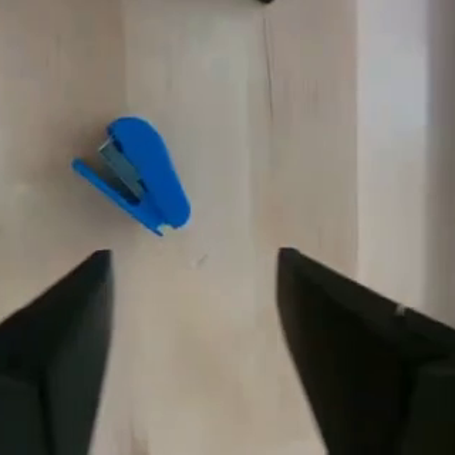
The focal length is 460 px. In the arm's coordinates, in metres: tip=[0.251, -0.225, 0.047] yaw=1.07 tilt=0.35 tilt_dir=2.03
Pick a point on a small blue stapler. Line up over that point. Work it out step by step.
Small blue stapler: pixel (137, 174)
Spot straight below the gripper: (159, 240)
Offset right in the picture ≈ -0.010 m
Offset up in the picture ≈ 0.024 m
Picture right, in the arm's axes = (cos(yaw), sin(yaw)) = (cos(1.07), sin(1.07)) = (0.480, 0.877)
Picture up, in the arm's axes = (-sin(yaw), cos(yaw)) = (-0.877, 0.480)
Move = offset right × picture right + offset up × picture up = -0.010 × (0.480, 0.877) + 0.024 × (-0.877, 0.480) = (-0.026, 0.003) m
Goal = tip + move = (0.251, -0.225) + (-0.026, 0.003) = (0.225, -0.222) m
Distance to move = √((-0.026)² + 0.003²) = 0.026 m
Already lined up (within 0.02 m)? 0.026 ≥ 0.02, so no
